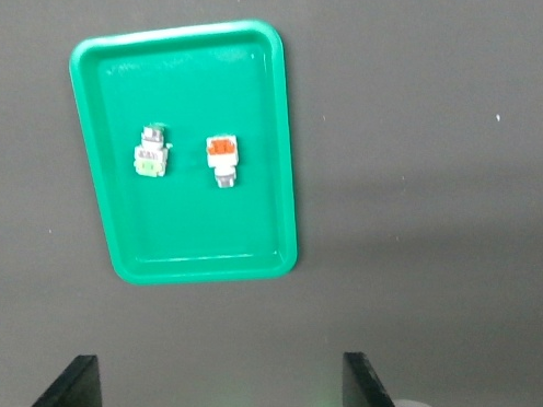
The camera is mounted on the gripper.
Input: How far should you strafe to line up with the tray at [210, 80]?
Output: Approximately 4 cm to the left.
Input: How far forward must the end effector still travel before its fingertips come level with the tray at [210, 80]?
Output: That'd be 40 cm.
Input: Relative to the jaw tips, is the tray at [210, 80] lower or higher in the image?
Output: In the image, the tray at [210, 80] appears higher than the jaw tips.
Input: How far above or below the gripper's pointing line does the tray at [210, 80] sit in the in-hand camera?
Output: 21 cm up in the wrist view.
